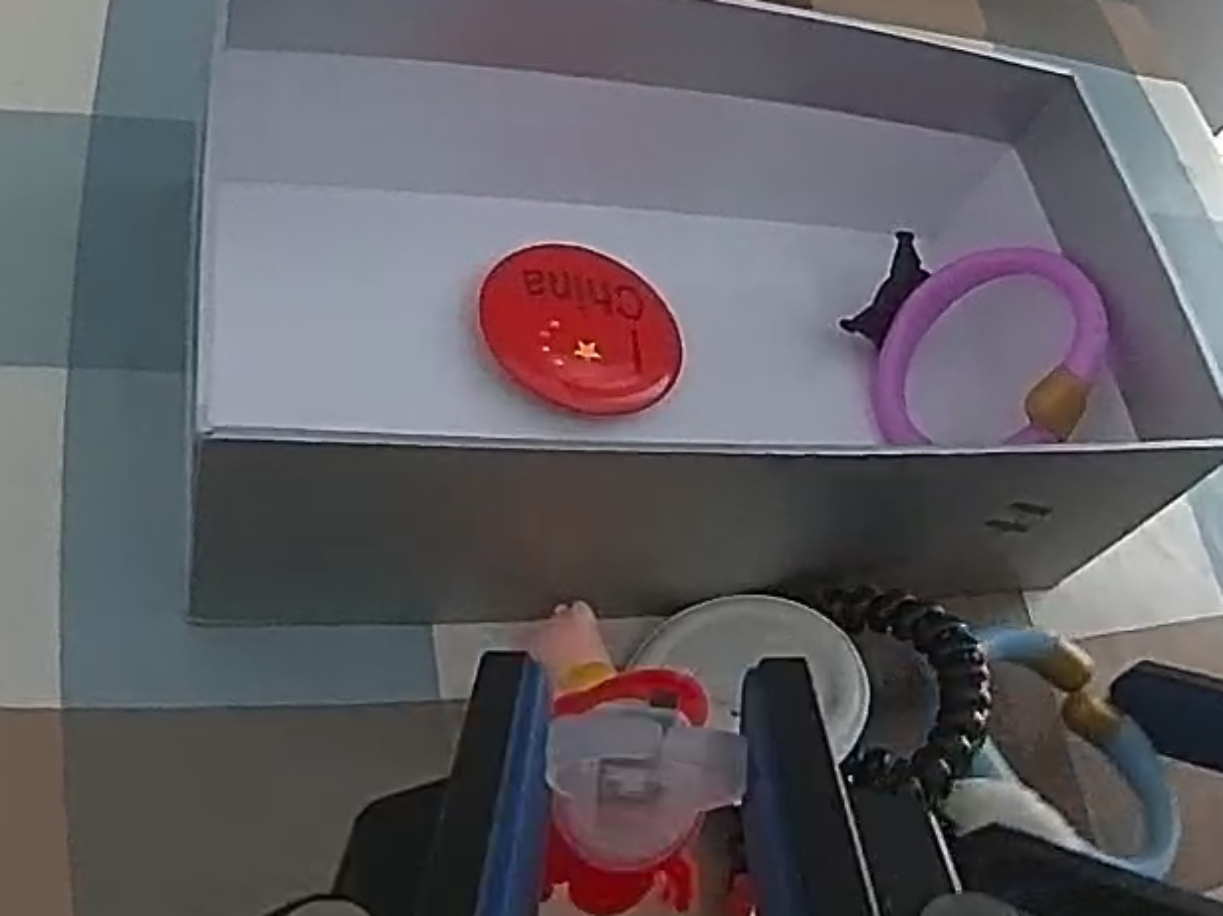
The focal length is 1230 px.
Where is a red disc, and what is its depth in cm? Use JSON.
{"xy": [577, 330], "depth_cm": 23.9}
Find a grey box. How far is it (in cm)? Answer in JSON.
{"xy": [413, 123], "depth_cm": 23.3}
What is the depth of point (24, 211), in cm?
21.5
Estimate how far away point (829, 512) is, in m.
0.190
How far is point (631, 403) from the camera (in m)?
0.235
